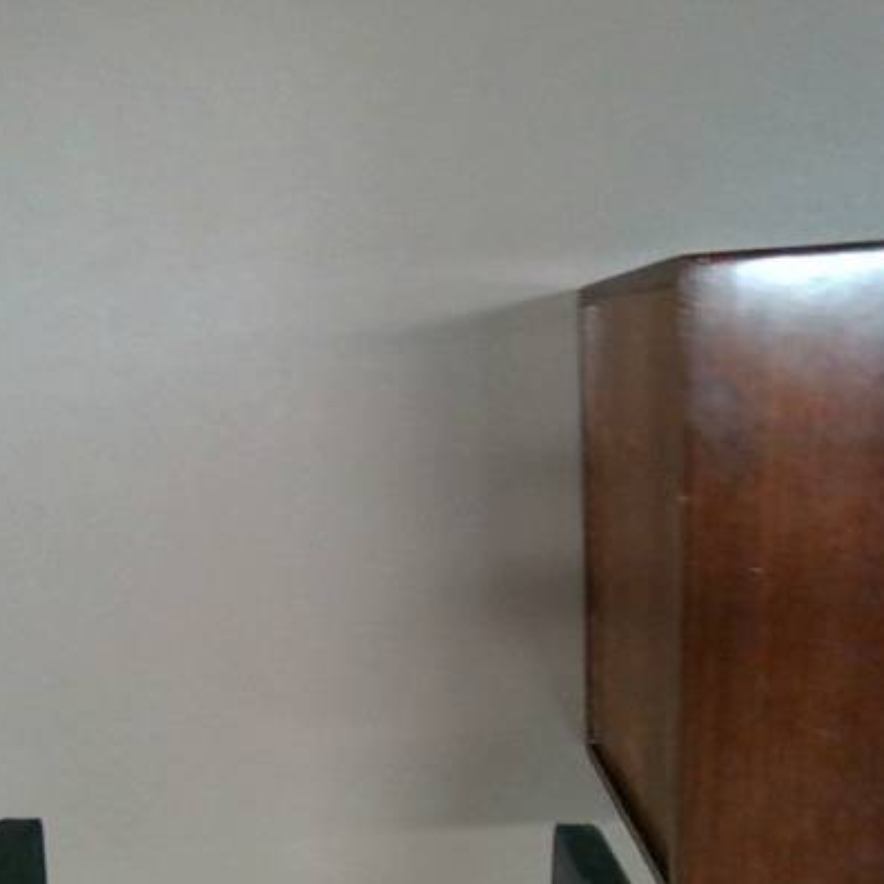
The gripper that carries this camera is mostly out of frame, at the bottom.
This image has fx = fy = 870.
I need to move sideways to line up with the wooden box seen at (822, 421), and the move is 9.2 inches to the right.
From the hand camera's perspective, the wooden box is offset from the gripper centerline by 3.8 inches up.
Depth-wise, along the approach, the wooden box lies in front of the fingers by 9.9 inches.
